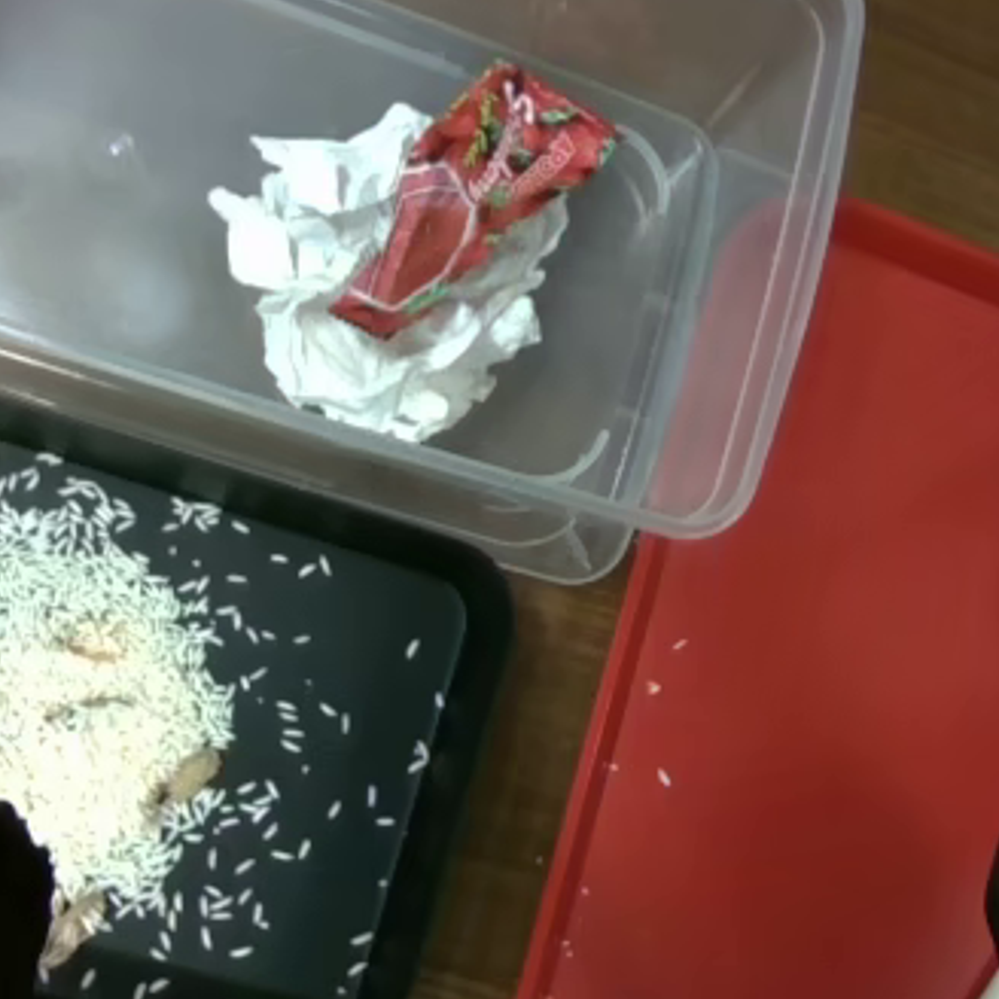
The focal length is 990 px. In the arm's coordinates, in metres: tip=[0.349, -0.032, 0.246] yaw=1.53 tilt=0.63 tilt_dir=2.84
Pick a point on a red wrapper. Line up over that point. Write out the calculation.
Red wrapper: at (522, 141)
Spot straight below the gripper: (375, 709)
Gap right in the image ≈ 0.044 m
Gap up in the image ≈ 0.201 m
Image right, in the arm's axes = (cos(yaw), sin(yaw)) = (cos(1.53), sin(1.53)) = (0.041, 0.999)
Image up, in the arm's axes = (-sin(yaw), cos(yaw)) = (-0.999, 0.041)
Move = gap right * image right + gap up * image up = 0.044 * (0.041, 0.999) + 0.201 * (-0.999, 0.041) = (-0.199, 0.052) m
Goal = tip + move = (0.349, -0.032) + (-0.199, 0.052) = (0.150, 0.020) m
Distance to move = sqrt((-0.199)^2 + 0.052^2) = 0.206 m
Lined up already (within 0.02 m)? 0.206 >= 0.02, so no
